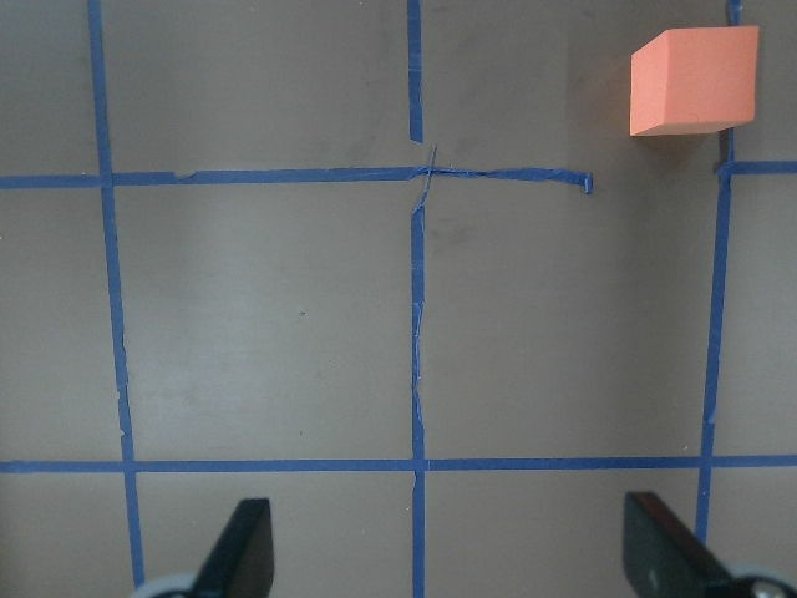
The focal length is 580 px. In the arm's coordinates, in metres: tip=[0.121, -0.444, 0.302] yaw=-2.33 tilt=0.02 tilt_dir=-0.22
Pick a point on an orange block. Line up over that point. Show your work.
Orange block: pixel (693, 77)
Where the gripper would land: (423, 338)
Offset right in the image ≈ 0.181 m
Offset up in the image ≈ 0.181 m
Image right, in the arm's axes = (cos(yaw), sin(yaw)) = (cos(-2.33), sin(-2.33)) = (-0.688, -0.725)
Image up, in the arm's axes = (-sin(yaw), cos(yaw)) = (0.725, -0.688)
Move = offset right · image right + offset up · image up = 0.181 · (-0.688, -0.725) + 0.181 · (0.725, -0.688) = (0.007, -0.256) m
Goal = tip + move = (0.121, -0.444) + (0.007, -0.256) = (0.128, -0.700) m
Length of the move = √(0.007² + (-0.256)²) = 0.256 m
Lined up to begin with (within 0.02 m)? 0.256 ≥ 0.02, so no
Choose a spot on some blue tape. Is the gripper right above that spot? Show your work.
Blue tape: pixel (416, 37)
Where the gripper would land: (423, 338)
Offset right in the image ≈ 0.000 m
Offset up in the image ≈ 0.231 m
Image right, in the arm's axes = (cos(yaw), sin(yaw)) = (cos(-2.33), sin(-2.33)) = (-0.688, -0.725)
Image up, in the arm's axes = (-sin(yaw), cos(yaw)) = (0.725, -0.688)
Move = offset right · image right + offset up · image up = 0.000 · (-0.688, -0.725) + 0.231 · (0.725, -0.688) = (0.167, -0.159) m
Goal = tip + move = (0.121, -0.444) + (0.167, -0.159) = (0.288, -0.603) m
Length of the move = √(0.167² + (-0.159)²) = 0.231 m
Lined up (within 0.02 m)? 0.231 ≥ 0.02, so no
